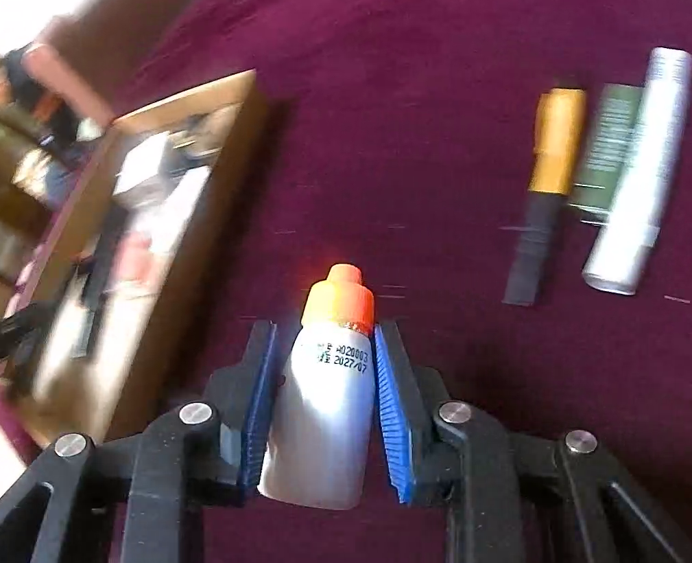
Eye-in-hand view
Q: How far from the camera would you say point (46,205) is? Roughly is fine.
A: Around 84 cm.
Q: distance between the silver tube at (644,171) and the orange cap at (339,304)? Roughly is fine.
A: Around 14 cm.
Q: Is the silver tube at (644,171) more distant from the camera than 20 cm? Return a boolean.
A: False
